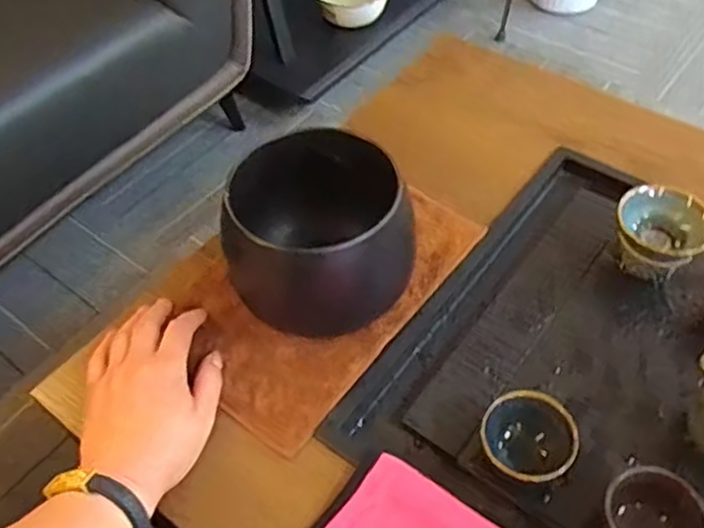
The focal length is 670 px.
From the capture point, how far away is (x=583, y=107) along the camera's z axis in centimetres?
70.7

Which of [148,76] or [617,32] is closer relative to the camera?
[148,76]

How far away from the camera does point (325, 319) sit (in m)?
0.526

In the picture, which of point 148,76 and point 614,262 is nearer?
point 614,262

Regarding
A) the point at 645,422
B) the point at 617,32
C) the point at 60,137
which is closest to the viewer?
the point at 645,422

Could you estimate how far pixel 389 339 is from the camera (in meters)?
0.534

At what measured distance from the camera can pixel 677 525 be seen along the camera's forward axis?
425mm

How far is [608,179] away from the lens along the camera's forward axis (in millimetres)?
644

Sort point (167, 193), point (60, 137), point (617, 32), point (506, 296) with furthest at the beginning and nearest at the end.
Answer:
point (617, 32)
point (167, 193)
point (60, 137)
point (506, 296)

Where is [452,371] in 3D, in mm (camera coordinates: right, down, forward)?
(80, 86, 529)

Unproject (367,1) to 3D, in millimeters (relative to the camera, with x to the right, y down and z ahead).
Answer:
(39, -617, 1577)

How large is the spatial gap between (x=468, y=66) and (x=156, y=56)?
67.1cm

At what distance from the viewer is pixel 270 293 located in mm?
520

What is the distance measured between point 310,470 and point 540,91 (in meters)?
0.478

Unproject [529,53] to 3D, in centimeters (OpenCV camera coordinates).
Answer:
(44.6, -52.6, 166.8)

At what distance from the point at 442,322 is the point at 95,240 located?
1010 millimetres

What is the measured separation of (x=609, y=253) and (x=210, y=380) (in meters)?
0.360

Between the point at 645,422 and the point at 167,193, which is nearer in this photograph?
the point at 645,422

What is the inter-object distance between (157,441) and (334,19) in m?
1.337

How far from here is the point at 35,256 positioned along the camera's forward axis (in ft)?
4.194

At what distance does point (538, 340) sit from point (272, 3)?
3.769 feet

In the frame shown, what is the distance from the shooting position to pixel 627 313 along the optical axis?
0.550m

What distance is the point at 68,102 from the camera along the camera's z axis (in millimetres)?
1095
